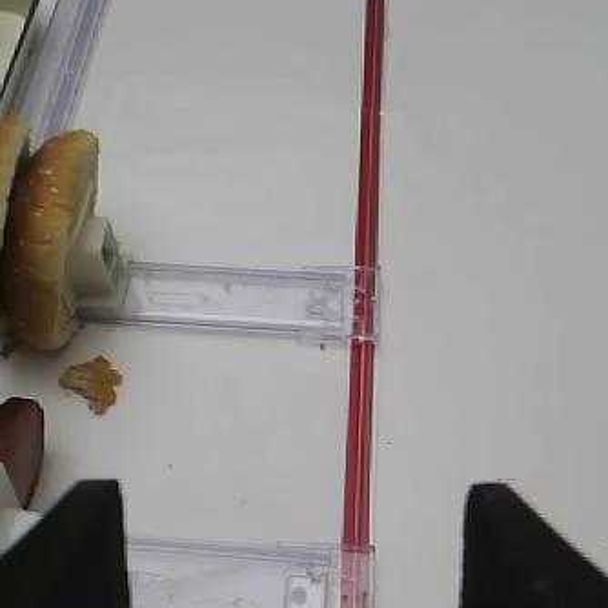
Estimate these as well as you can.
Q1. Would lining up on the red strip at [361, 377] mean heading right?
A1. Yep

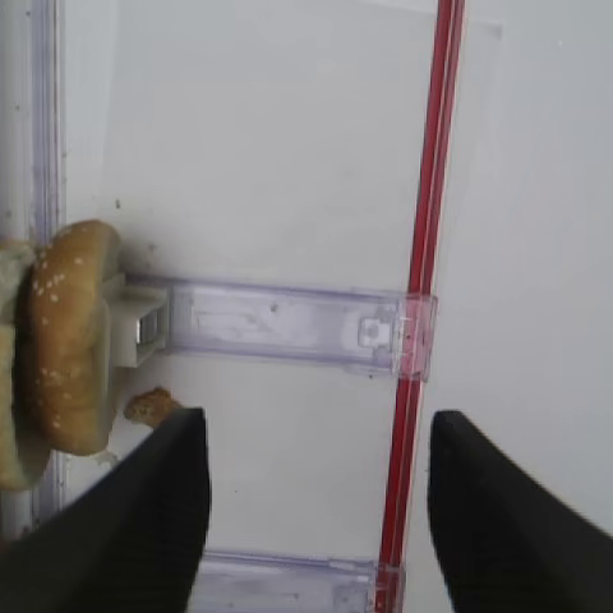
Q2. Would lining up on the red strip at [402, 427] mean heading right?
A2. Yep

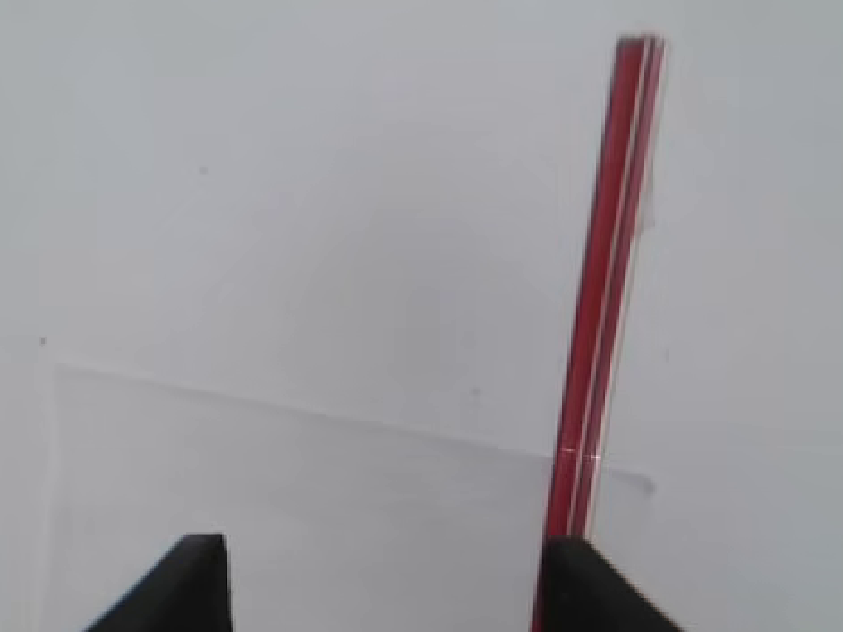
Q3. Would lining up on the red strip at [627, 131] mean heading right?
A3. Yep

